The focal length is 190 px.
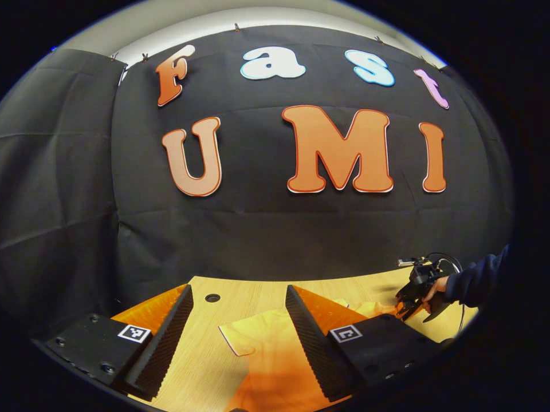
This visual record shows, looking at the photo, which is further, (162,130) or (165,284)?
(165,284)

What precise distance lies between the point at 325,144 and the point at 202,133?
0.422m

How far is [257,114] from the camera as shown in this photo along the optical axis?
545 mm

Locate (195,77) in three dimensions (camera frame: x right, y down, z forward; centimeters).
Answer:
(-28.1, -59.5, 50.8)

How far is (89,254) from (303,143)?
0.944m

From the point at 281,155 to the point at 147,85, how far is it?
0.745m

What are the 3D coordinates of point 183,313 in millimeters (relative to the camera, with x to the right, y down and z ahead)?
(-63, 90, 100)

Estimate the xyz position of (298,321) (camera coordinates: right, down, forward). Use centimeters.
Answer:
(2.1, 9.4, 10.7)

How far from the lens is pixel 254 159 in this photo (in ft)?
1.917

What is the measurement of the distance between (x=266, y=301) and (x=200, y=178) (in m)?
0.540

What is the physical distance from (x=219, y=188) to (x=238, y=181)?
72 millimetres

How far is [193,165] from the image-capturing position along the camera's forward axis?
0.598 metres

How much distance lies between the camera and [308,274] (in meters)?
0.685

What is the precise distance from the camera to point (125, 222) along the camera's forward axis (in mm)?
663

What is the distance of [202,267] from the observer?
0.702 metres

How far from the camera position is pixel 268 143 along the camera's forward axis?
0.570m

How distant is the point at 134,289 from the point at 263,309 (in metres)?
0.660

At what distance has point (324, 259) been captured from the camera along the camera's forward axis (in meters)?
0.661

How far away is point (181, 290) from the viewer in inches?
4.70

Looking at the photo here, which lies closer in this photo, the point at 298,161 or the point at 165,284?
the point at 298,161
